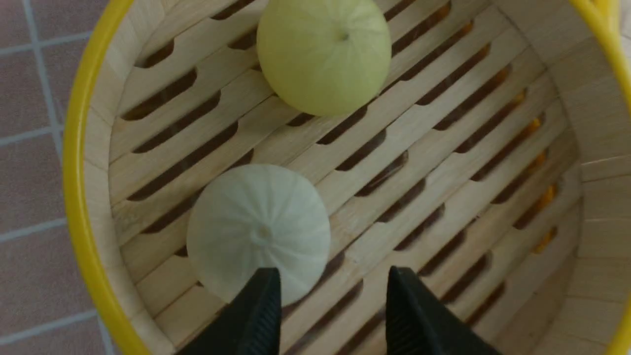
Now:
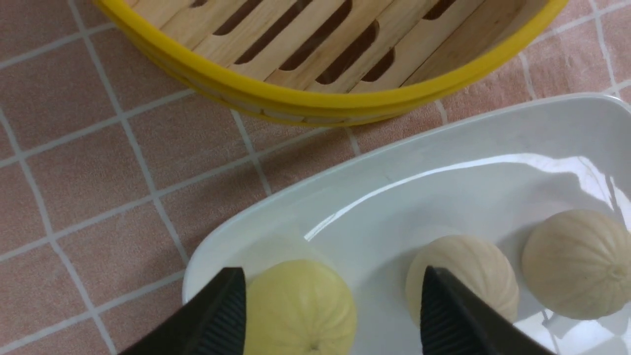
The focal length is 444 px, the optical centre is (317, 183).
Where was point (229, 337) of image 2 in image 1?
on the gripper
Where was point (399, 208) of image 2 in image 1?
out of view
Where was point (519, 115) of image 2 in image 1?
out of view
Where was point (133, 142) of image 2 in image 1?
out of view
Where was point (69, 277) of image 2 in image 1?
out of view
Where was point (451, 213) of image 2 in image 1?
out of view
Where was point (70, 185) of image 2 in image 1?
out of view
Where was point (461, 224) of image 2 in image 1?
out of view
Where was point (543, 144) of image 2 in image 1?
out of view
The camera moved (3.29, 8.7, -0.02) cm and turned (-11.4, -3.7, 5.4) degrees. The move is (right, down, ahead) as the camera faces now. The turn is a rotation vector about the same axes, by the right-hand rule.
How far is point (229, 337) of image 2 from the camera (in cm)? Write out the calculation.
In image 1: it moves with the camera, so can't triangulate
Estimated depth ≈ 10.0 cm
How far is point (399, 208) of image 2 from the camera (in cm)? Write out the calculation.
In image 1: out of view, so can't triangulate
Estimated depth ≈ 22.2 cm
